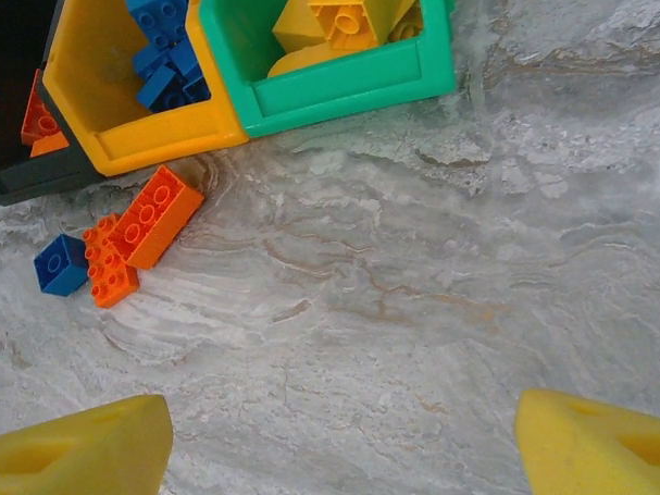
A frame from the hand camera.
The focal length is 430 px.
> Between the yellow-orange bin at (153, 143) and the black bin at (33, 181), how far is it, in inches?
Somewhere around 5.0 inches.
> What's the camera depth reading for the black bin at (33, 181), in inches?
The camera is 12.8 inches from the black bin at (33, 181).
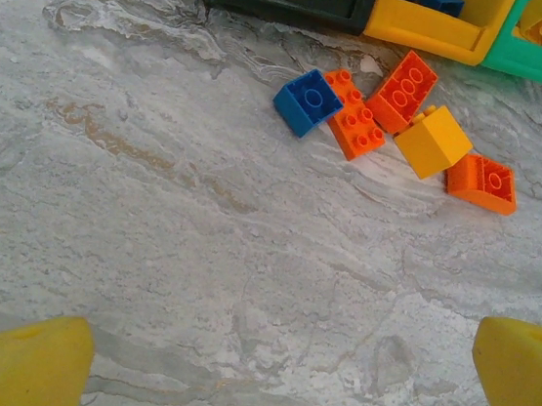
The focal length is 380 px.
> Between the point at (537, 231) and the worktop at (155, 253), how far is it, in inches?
Somewhere around 12.6 inches.
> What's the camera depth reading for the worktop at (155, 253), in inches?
The camera is 7.9 inches from the worktop at (155, 253).
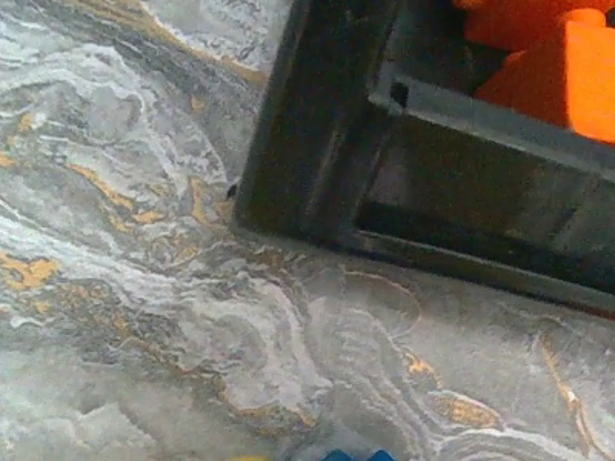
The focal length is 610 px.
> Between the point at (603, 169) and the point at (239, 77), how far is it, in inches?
Somewhere around 2.6 inches.
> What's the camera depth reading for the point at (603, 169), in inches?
The camera is 3.0 inches from the point at (603, 169).
